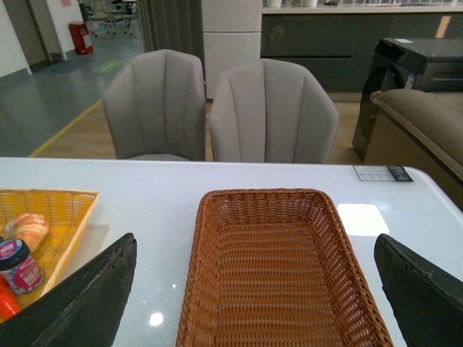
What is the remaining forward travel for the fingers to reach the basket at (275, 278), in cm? 25.3 centimeters forward.
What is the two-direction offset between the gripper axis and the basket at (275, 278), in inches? You'd move 2.5 inches right and 12.4 inches down.
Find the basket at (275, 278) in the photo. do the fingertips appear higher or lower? The fingertips are higher in the photo.
